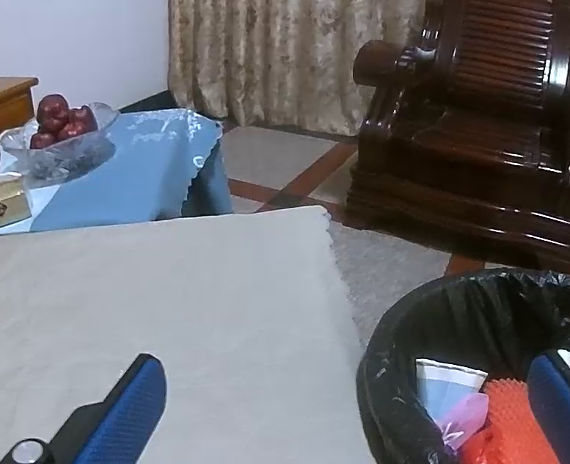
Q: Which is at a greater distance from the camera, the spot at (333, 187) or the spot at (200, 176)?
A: the spot at (333, 187)
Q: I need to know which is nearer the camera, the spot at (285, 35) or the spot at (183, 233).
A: the spot at (183, 233)
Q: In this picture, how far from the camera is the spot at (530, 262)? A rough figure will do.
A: approx. 1.4 m
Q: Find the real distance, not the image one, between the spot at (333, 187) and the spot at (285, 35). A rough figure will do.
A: approx. 1.0 m
